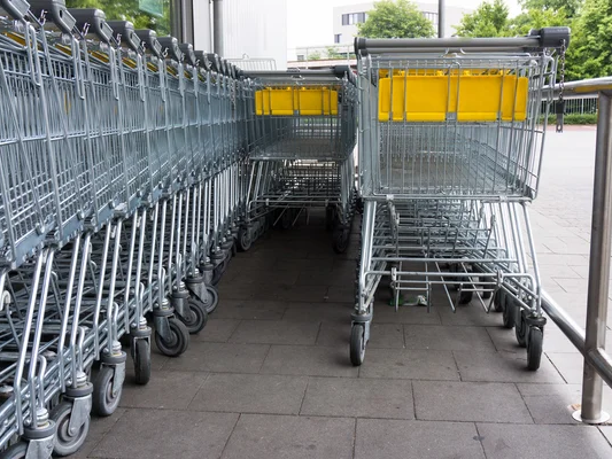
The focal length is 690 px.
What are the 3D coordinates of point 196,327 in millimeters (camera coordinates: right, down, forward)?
(-643, 579, 4085)

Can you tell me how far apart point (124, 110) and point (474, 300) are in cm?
270

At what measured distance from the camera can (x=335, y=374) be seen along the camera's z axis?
350 cm

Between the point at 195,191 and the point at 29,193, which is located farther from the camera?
the point at 195,191

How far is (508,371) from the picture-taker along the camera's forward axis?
353cm

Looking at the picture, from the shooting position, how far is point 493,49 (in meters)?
3.84

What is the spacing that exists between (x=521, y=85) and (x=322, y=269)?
107 inches

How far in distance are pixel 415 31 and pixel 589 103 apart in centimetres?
6135

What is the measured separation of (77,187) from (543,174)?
11431 mm

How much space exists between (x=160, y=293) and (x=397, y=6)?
62886mm

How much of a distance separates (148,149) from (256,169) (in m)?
2.86

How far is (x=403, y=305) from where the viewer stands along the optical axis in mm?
4676

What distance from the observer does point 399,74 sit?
14.0 feet

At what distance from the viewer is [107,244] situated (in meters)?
3.14

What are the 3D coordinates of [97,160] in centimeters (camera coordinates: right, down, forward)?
(-94, -31, 310)

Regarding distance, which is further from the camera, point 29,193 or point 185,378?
point 185,378

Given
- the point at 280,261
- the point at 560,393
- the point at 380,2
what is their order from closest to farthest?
the point at 560,393 < the point at 280,261 < the point at 380,2

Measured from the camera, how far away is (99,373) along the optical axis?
302 cm

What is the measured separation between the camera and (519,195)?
11.6ft

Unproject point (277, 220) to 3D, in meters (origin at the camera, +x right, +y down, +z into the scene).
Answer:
(-0.29, -0.09, 7.09)

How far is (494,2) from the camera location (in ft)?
119

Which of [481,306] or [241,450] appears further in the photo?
[481,306]

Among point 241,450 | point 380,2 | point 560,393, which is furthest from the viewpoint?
point 380,2
